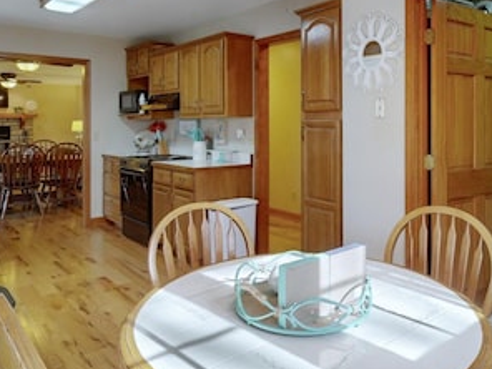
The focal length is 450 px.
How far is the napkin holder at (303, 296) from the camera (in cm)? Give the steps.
Edge pixels: (234, 302), (372, 286)
Actual size ≈ 37.4 cm
Size in pixels = √((372 - 234)² + (302 - 286)²) = 139 px
Distance = focal length × actual size / size in pixels = 450 × 37.4 / 139 = 121.1 cm
